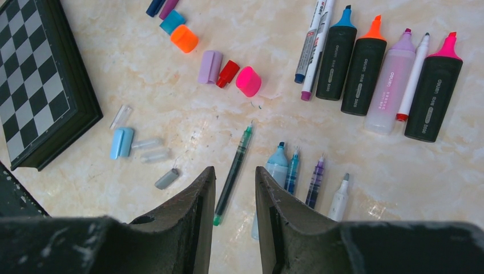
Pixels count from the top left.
Nearer to the end effector: the white marker at (313, 65) or the white pen at (422, 49)?
a. the white marker
b. the white pen
Answer:
a. the white marker
I'd like the distance from the camera to the chessboard at (49, 105).
a. 14.3 inches
b. 8.8 inches
c. 3.3 inches
d. 5.4 inches
Answer:
a. 14.3 inches
How far should the hand move laterally to line up with the chessboard at (49, 105)?
a. 11.1 inches right
b. 11.1 inches left
Answer:
b. 11.1 inches left
